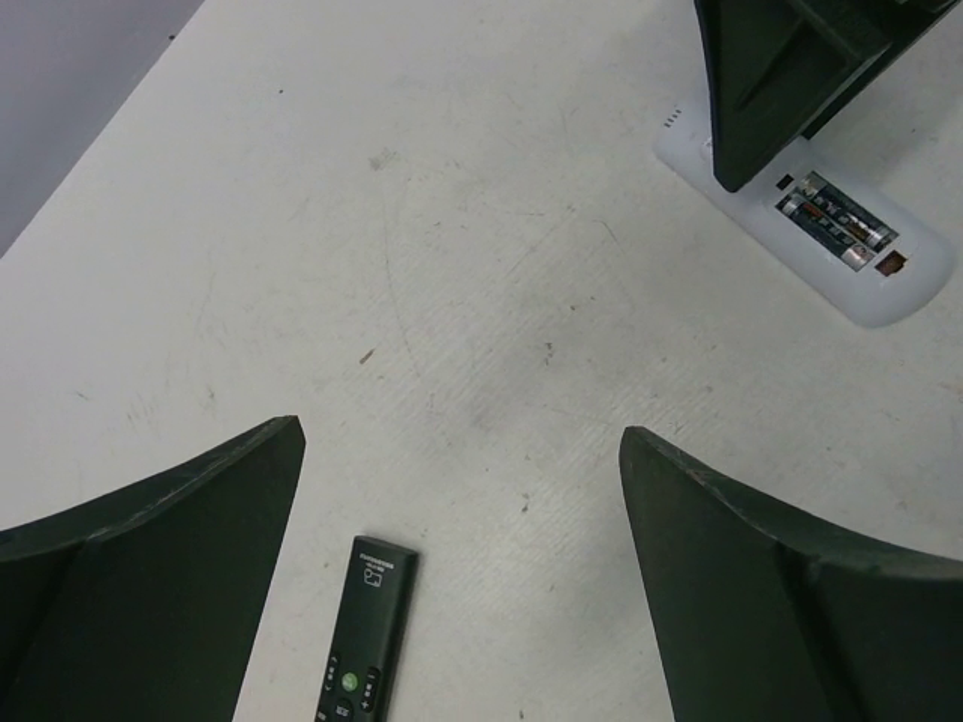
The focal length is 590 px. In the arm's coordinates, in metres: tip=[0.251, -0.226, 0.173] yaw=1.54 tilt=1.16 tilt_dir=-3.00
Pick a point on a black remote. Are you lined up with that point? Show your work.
Black remote: at (364, 629)
Spot straight below the gripper: (591, 474)
Gap right in the picture ≈ -0.120 m
Gap up in the picture ≈ -0.081 m
Picture right, in the arm's axes = (cos(yaw), sin(yaw)) = (cos(1.54), sin(1.54)) = (0.031, 1.000)
Picture up, in the arm's axes = (-sin(yaw), cos(yaw)) = (-1.000, 0.031)
Move = gap right × picture right + gap up × picture up = -0.120 × (0.031, 1.000) + (-0.081) × (-1.000, 0.031) = (0.077, -0.123) m
Target = tip + move = (0.251, -0.226) + (0.077, -0.123) = (0.328, -0.349) m
Distance to move = √(0.077² + (-0.123)²) = 0.145 m
Lined up (within 0.02 m)? 0.145 ≥ 0.02, so no
